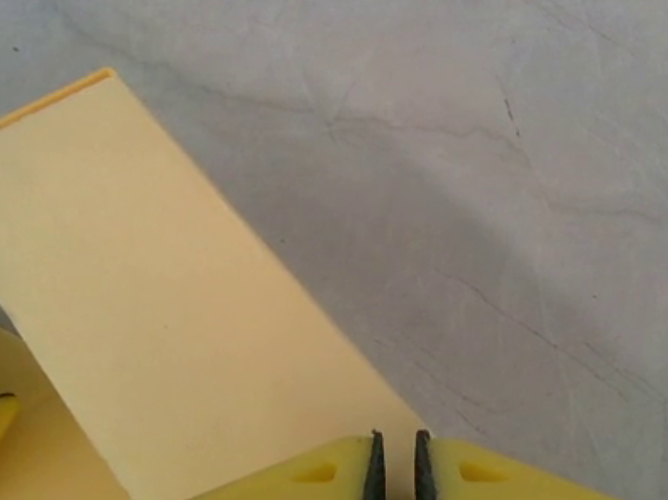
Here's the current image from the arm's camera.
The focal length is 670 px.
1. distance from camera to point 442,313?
Around 0.215 m.
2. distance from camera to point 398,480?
Around 0.102 m.
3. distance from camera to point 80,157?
Around 0.124 m.
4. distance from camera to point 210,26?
Around 0.267 m.
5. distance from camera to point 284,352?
Around 0.111 m.
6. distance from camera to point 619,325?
Around 0.211 m.
